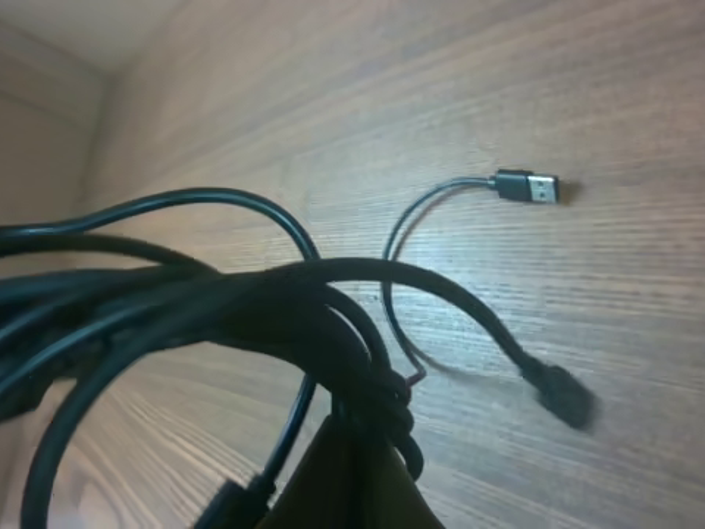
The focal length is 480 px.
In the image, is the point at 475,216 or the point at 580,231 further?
the point at 475,216

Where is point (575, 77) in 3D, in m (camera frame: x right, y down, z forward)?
(0.104, -0.088, 0.221)

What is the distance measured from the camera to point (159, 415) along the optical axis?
43.9 cm

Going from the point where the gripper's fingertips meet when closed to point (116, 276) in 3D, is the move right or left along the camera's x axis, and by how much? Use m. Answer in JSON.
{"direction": "left", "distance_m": 0.044}

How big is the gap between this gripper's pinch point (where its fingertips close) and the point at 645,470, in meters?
0.14

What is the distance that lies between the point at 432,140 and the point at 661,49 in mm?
116

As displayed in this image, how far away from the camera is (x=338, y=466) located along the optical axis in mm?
71

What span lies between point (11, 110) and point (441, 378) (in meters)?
0.84

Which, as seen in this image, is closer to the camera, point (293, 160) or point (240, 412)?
point (240, 412)

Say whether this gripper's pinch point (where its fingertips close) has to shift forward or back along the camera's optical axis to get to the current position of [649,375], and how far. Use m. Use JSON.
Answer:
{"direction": "forward", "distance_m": 0.079}

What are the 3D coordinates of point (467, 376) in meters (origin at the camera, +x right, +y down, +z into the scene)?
(0.055, 0.054, 0.227)

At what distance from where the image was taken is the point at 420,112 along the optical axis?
286 millimetres

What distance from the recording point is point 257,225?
1.278 feet

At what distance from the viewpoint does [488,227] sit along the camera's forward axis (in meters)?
0.24

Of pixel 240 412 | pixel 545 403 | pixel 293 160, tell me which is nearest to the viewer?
pixel 545 403

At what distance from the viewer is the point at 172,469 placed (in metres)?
0.40

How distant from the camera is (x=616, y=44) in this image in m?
0.21

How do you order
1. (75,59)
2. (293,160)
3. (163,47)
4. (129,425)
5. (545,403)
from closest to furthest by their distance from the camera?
(545,403) → (293,160) → (129,425) → (163,47) → (75,59)

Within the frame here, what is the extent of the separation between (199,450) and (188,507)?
43 millimetres

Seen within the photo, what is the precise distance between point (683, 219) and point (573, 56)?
0.316 feet

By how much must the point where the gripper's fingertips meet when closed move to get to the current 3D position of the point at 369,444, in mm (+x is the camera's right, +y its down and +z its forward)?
(3, -5, -17)

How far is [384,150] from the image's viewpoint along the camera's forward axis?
0.30 m

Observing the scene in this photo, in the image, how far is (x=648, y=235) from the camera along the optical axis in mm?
185

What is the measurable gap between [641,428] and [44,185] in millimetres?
882

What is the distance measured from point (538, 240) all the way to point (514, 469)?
3.96 inches

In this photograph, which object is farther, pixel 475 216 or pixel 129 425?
pixel 129 425

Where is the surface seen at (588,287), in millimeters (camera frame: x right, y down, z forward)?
(98, 9, 196)
